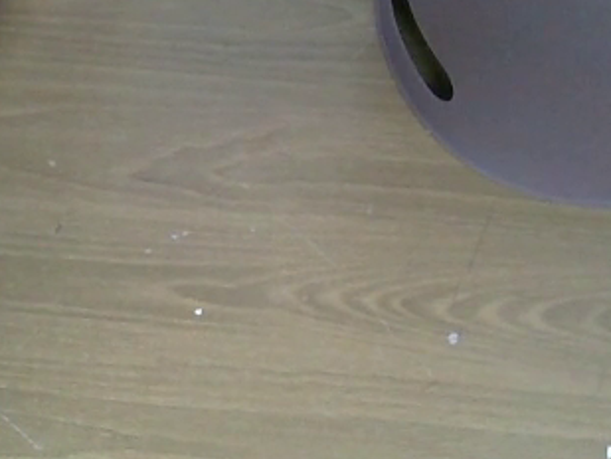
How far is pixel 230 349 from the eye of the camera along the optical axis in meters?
0.361

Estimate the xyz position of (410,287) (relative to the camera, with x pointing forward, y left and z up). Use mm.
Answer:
(380, -50, -28)

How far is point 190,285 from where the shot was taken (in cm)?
36.9

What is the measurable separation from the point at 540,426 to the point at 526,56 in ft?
0.549

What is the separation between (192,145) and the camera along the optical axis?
1.286 feet

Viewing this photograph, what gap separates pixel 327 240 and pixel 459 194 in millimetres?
72

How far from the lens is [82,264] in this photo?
0.367 m

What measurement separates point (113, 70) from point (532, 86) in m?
0.209

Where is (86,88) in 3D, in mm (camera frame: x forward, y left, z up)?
(397, 115, 74)

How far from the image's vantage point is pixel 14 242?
0.367 m

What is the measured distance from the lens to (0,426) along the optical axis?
13.38 inches

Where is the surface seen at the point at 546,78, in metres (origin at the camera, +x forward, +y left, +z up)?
(0.329, -0.100, 0.063)

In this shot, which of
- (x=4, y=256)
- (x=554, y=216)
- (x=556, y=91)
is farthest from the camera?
(x=554, y=216)

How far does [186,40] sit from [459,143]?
0.153 m

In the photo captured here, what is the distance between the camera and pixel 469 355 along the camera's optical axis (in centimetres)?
37.2

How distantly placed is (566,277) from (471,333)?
0.186 ft

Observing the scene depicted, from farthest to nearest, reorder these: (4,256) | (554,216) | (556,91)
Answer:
1. (554,216)
2. (4,256)
3. (556,91)

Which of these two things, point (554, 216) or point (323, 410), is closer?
point (323, 410)

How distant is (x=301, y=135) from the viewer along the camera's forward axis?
39.9 cm

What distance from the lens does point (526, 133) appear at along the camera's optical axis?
0.362 metres

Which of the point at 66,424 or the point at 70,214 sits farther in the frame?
the point at 70,214

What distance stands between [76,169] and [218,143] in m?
0.073
